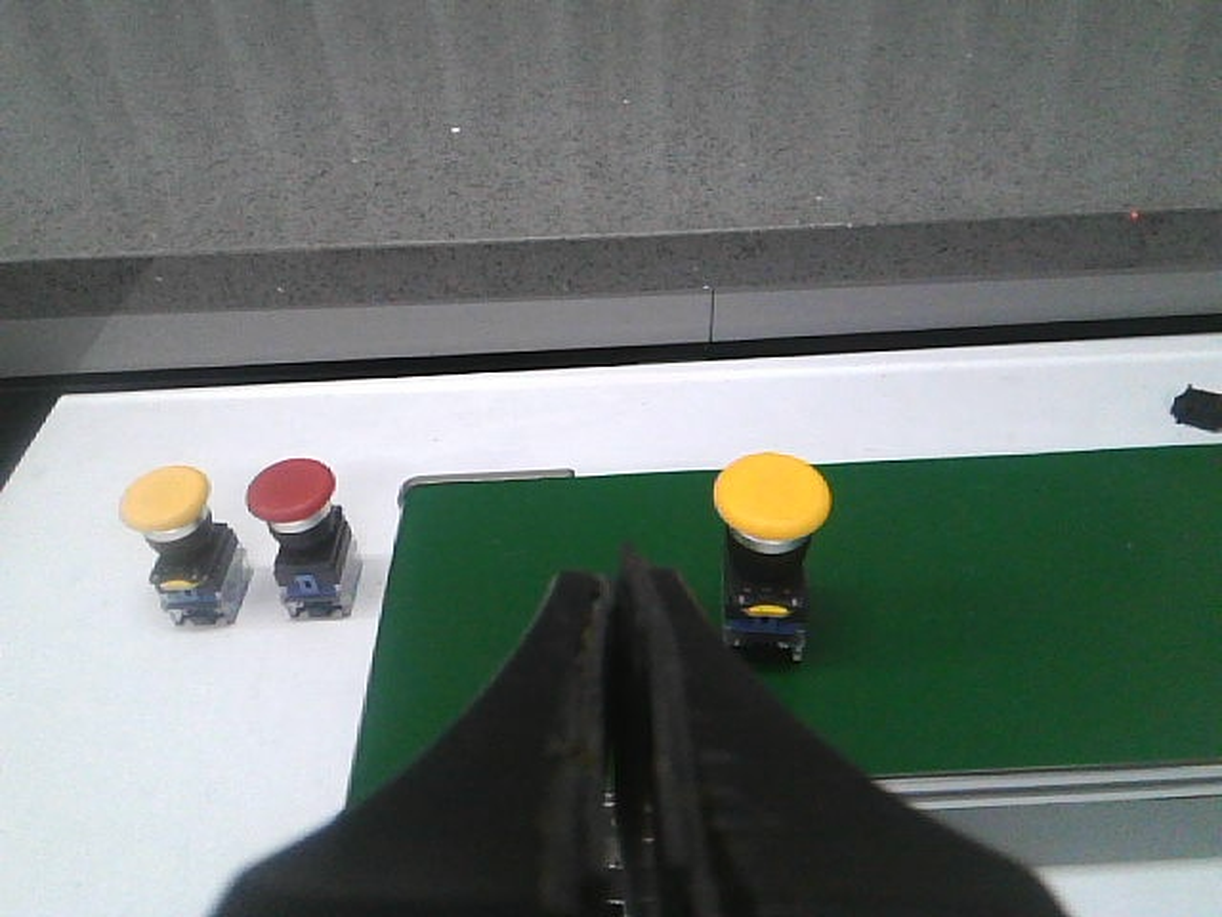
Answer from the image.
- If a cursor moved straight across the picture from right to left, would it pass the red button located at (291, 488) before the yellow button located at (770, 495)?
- No.
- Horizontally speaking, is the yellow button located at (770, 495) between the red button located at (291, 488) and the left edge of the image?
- No.
